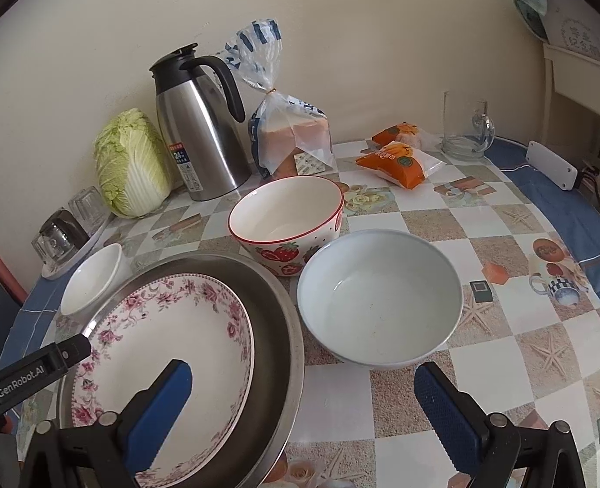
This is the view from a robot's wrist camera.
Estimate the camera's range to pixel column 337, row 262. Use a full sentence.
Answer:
From the viewpoint of this photo, pixel column 337, row 262 is 21.0 centimetres away.
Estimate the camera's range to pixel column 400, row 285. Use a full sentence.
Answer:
From the viewpoint of this photo, pixel column 400, row 285 is 20.2 centimetres away.
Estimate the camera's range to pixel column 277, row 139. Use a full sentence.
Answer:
From the viewpoint of this photo, pixel column 277, row 139 is 36.4 centimetres away.
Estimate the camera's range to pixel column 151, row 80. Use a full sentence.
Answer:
From the viewpoint of this photo, pixel column 151, row 80 is 42.6 centimetres away.
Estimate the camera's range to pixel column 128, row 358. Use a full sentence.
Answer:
From the viewpoint of this photo, pixel column 128, row 358 is 19.0 centimetres away.
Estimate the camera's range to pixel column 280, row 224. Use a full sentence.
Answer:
From the viewpoint of this photo, pixel column 280, row 224 is 32.3 centimetres away.
